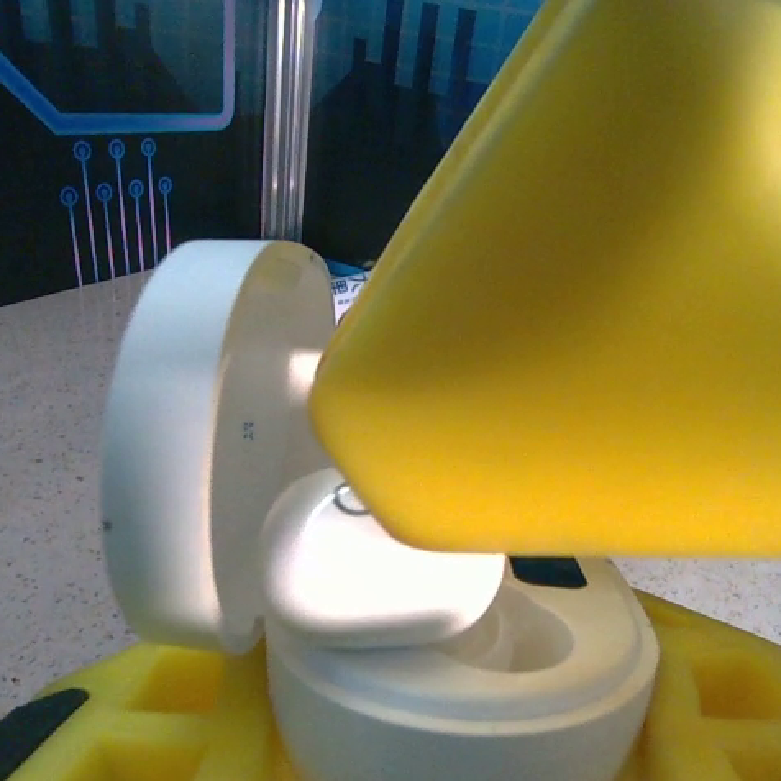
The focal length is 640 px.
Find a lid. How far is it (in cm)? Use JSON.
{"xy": [207, 430], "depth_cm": 4.4}
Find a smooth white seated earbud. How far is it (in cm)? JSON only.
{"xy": [345, 586], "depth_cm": 6.0}
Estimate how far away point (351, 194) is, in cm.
79.0
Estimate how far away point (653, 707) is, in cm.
6.0
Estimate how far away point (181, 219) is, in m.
0.703
